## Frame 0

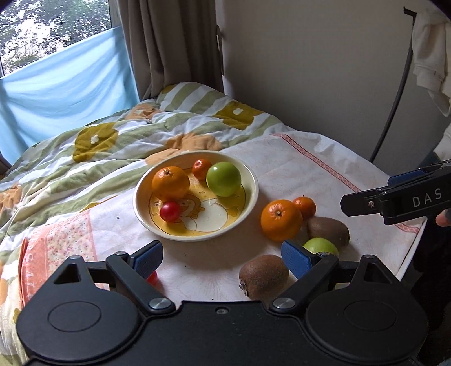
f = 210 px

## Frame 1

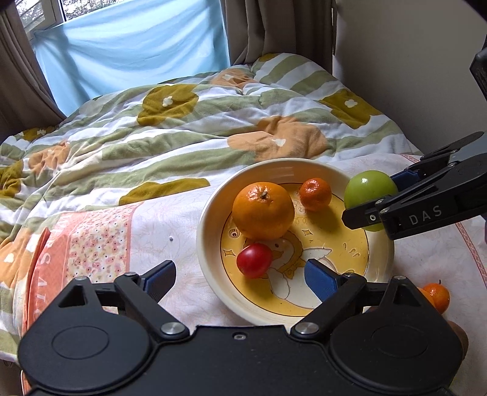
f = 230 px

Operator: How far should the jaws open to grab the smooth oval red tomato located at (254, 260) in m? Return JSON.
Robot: {"value_m": 0.036}
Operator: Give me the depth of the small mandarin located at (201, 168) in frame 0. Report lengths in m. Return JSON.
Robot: {"value_m": 0.366}
